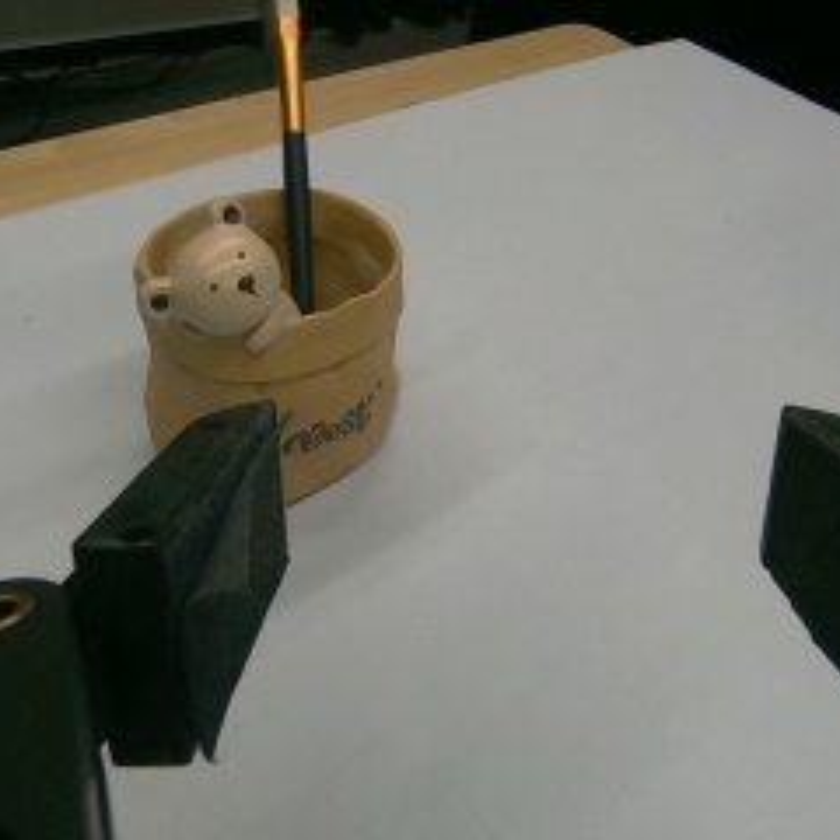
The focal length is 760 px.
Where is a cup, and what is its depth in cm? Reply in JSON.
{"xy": [288, 369], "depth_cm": 21.2}
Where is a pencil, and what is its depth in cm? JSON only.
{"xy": [295, 152], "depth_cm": 23.9}
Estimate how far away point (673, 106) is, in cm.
51.3
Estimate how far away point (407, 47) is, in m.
2.100
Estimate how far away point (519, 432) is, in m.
0.294
